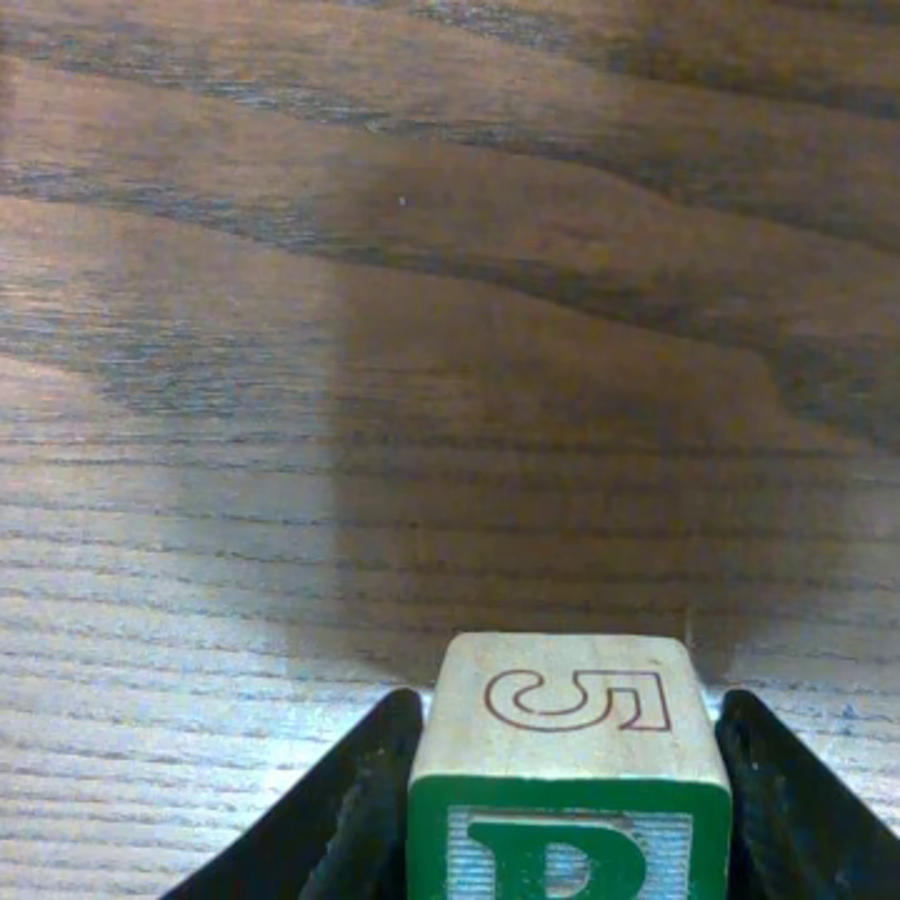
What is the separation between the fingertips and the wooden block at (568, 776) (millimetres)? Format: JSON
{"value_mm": 22}
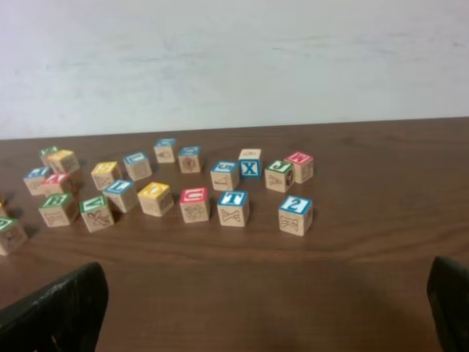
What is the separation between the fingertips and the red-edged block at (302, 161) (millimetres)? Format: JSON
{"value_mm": 346}
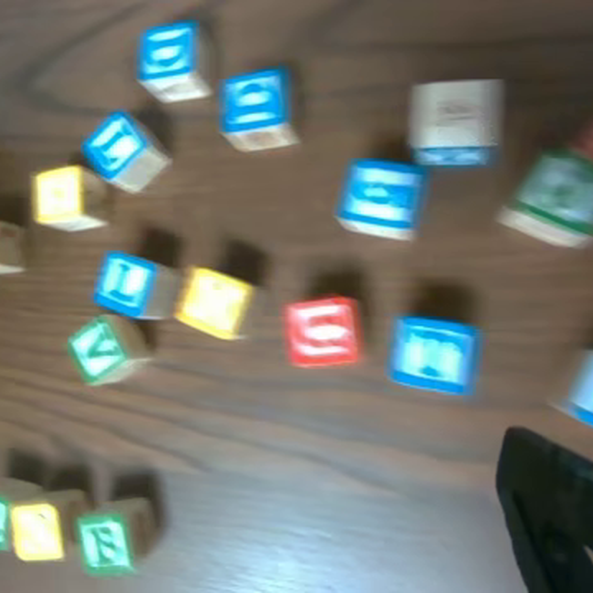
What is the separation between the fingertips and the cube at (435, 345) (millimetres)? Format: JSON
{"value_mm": 170}
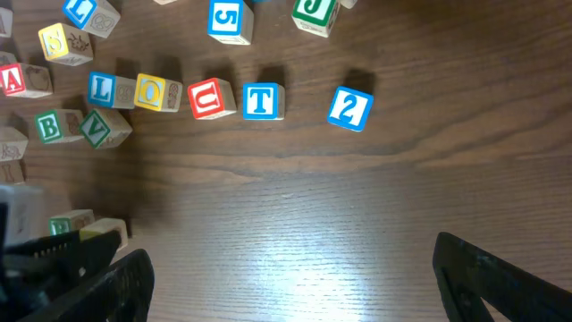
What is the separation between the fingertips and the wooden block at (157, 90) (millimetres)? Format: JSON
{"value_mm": 227}
